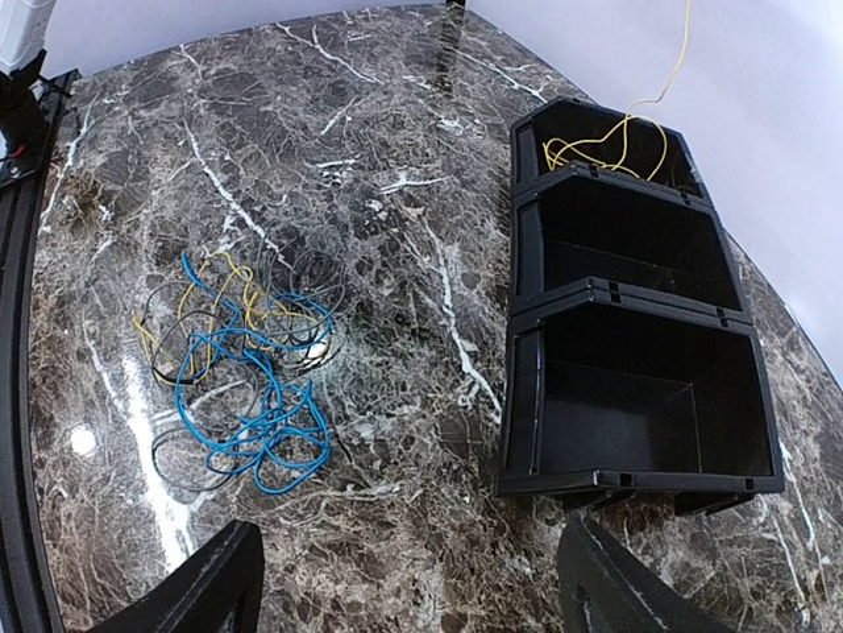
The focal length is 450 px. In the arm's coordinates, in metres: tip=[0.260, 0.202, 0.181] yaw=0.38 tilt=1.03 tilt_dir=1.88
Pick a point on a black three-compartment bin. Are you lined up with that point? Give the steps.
Black three-compartment bin: pixel (639, 389)
Where the gripper would land if lowered straight down: (378, 567)
Offset right in the image ≈ 0.193 m
Offset up in the image ≈ 0.116 m
Image right, in the arm's axes = (cos(yaw), sin(yaw)) = (cos(0.38), sin(0.38)) = (0.929, 0.371)
Image up, in the arm's axes = (-sin(yaw), cos(yaw)) = (-0.371, 0.929)
Move = offset right × image right + offset up × image up = 0.193 × (0.929, 0.371) + 0.116 × (-0.371, 0.929) = (0.136, 0.179) m
Target = tip + move = (0.260, 0.202) + (0.136, 0.179) = (0.396, 0.381) m
Length of the move = √(0.136² + 0.179²) = 0.225 m
Lined up (within 0.02 m)? 0.225 ≥ 0.02, so no
